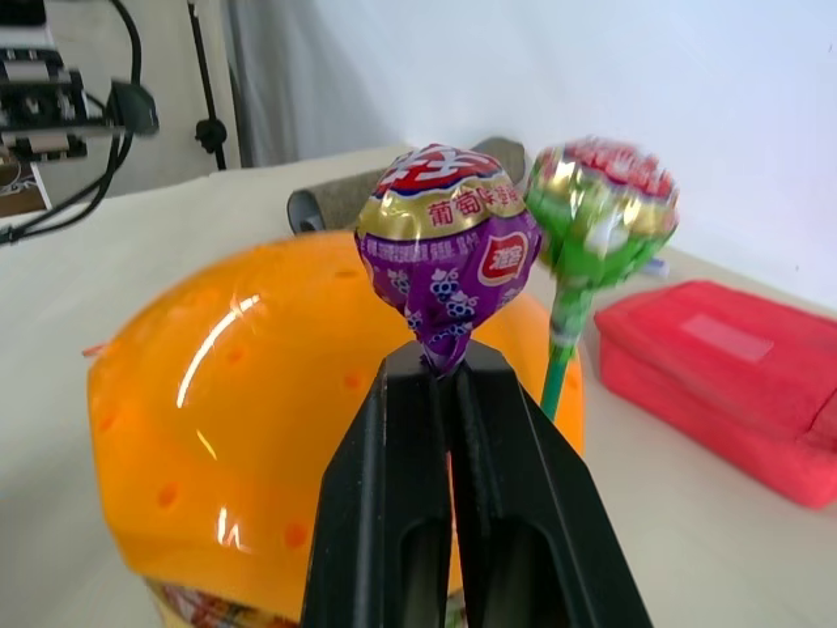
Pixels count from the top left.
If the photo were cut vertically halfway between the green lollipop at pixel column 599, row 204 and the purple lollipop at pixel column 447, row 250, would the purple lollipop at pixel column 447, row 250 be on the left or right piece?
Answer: Left.
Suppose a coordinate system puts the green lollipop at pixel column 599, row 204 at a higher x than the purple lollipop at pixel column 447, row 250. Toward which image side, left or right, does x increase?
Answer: Right.
